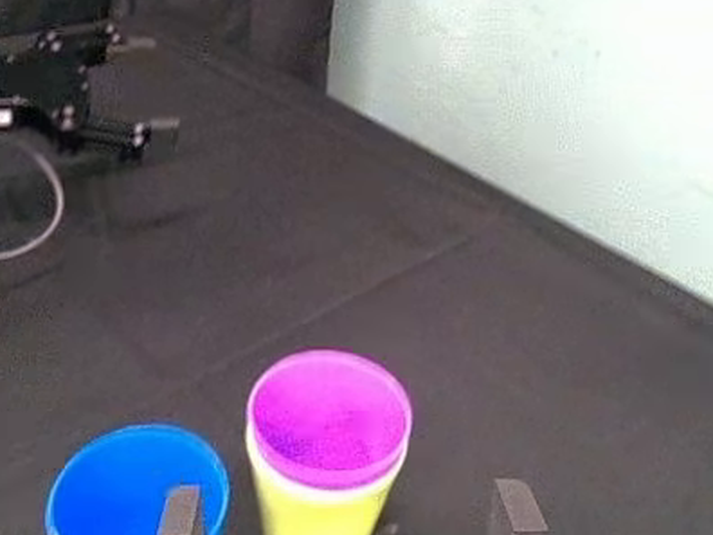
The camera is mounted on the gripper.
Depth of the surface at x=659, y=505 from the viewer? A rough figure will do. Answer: About 37 centimeters from the camera.
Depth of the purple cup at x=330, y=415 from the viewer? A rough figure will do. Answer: About 31 centimeters from the camera.
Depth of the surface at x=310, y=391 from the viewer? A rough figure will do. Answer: About 30 centimeters from the camera.
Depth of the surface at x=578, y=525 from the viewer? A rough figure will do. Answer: About 36 centimeters from the camera.
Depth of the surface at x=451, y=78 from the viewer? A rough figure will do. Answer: About 97 centimeters from the camera.
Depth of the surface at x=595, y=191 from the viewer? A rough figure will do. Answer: About 86 centimeters from the camera.
